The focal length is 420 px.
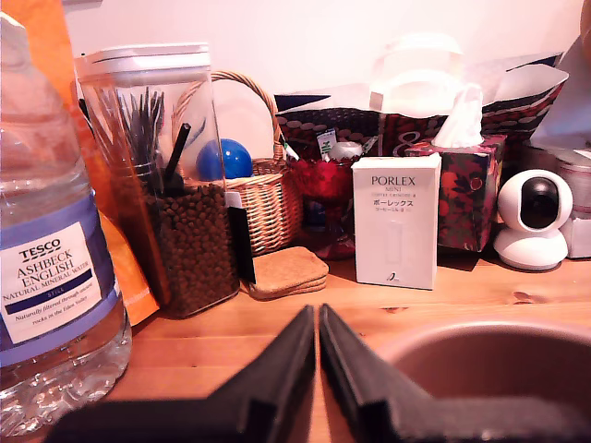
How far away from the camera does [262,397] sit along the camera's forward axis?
7.9 centimetres

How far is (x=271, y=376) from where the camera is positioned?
0.088 meters

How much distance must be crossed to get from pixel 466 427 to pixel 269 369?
47mm

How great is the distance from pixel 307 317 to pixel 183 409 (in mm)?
66

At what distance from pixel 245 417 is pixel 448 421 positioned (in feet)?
0.085

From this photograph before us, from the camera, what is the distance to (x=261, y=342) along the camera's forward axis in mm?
344

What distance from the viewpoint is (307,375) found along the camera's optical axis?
105mm

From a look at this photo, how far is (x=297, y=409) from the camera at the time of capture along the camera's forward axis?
9.4 cm

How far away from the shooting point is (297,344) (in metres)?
0.103

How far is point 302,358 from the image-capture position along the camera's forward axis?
0.323ft

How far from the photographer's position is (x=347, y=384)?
84 mm

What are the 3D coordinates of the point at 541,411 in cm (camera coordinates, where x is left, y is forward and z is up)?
(-3.1, 5.4, -2.5)

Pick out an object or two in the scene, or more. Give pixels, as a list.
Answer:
- water bottle [51, 267]
- clear jar [174, 185]
- wicker basket [259, 197]
- white PORLEX box [396, 222]

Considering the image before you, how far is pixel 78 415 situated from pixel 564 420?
0.063m

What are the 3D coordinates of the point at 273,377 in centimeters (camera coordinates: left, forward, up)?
(0.5, 8.7, -3.3)
